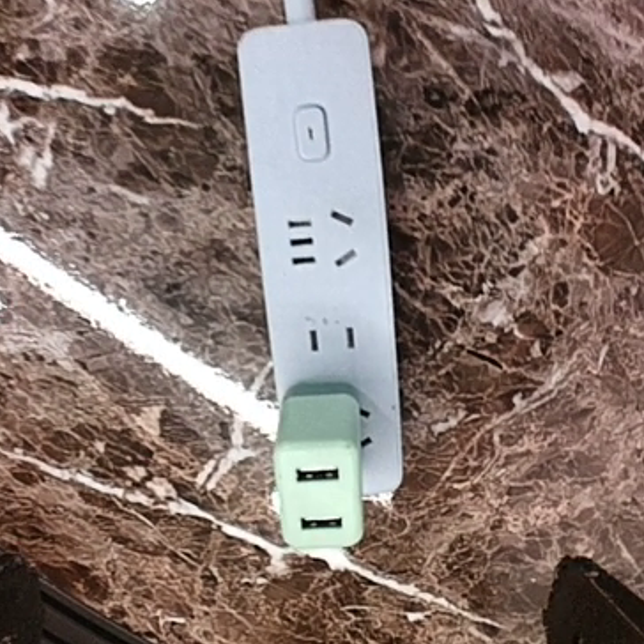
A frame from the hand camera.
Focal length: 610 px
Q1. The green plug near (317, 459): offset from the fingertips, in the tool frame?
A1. right: 6mm, down: 31mm and forward: 72mm

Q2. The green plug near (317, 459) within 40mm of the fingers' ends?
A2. no

